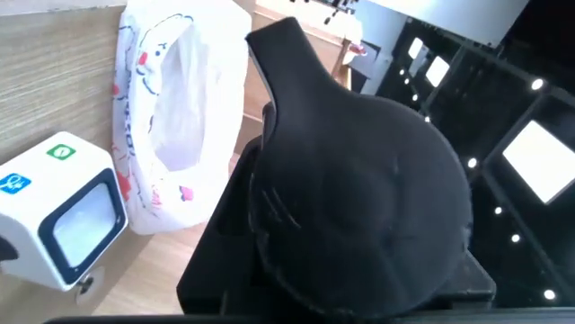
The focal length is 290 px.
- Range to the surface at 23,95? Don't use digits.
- Two hundred thirty-three millimetres.
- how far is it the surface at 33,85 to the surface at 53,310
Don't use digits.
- Three hundred seven millimetres.
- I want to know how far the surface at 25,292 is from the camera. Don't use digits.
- Three hundred sixteen millimetres.
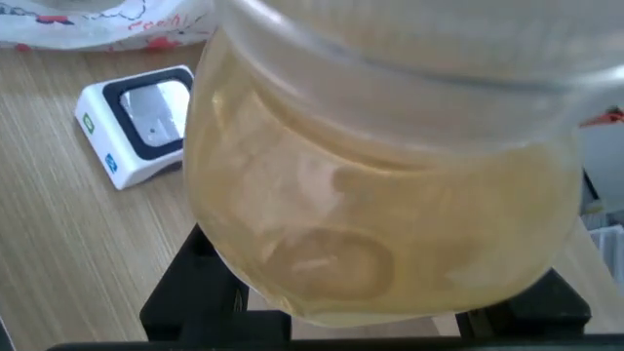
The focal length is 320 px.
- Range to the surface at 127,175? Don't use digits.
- Three hundred millimetres.
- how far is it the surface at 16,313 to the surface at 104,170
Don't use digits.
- One hundred thirty-nine millimetres.
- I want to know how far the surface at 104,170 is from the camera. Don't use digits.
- Three hundred twenty-six millimetres.
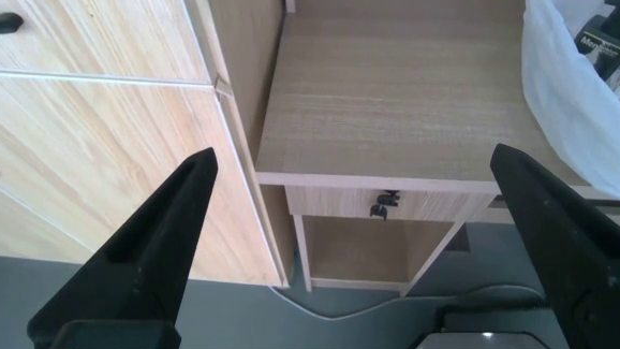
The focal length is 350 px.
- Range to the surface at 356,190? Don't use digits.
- Four hundred eighty-four millimetres.
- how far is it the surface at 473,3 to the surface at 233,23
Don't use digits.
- Four hundred seventy millimetres.
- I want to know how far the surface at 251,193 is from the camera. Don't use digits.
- Five hundred forty-seven millimetres.
